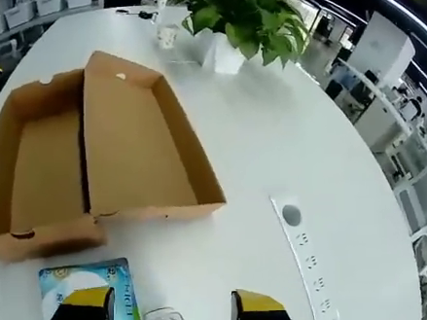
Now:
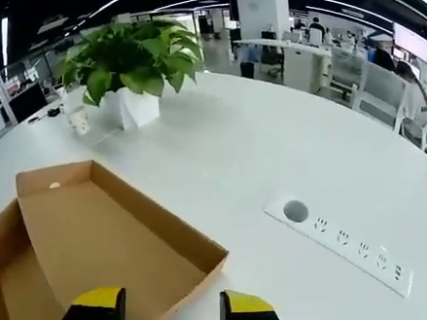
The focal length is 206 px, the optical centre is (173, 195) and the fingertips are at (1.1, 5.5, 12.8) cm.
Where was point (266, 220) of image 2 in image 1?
[266, 204]
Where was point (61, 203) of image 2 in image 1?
[120, 93]
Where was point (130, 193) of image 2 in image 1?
[180, 117]
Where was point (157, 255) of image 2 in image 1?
[173, 172]
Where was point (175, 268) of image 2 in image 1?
[181, 189]
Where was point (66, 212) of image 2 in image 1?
[121, 101]
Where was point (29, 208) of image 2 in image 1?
[92, 82]
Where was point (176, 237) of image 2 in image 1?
[194, 168]
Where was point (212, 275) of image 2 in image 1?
[202, 208]
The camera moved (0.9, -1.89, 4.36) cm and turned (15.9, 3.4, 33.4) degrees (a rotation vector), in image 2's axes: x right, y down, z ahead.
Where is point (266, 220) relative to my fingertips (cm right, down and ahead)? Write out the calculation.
Match in image 1: (266, 204)
Lens distortion: too large to triangulate
Depth by eye ≈ 27.1 cm
Right of the camera ≈ 13.1 cm
Down from the camera ≈ 3.5 cm
From the fingertips = (right, down, depth) - fingertips = (13.1, 3.5, 27.1) - (1.1, 5.5, 12.8) = (12.0, -2.0, 14.3) cm
If I closed now, would that point be between the fingertips? no
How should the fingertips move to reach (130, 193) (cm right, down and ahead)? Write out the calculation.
Match in image 1: (180, 117)
Lens distortion: too large to triangulate
Depth by eye ≈ 29.7 cm
Right of the camera ≈ -6.3 cm
Down from the camera ≈ -0.4 cm
From the fingertips = (right, down, depth) - fingertips = (-6.3, -0.4, 29.7) - (1.1, 5.5, 12.8) = (-7.4, -5.9, 16.9) cm
If I closed now, would that point be between the fingertips? no
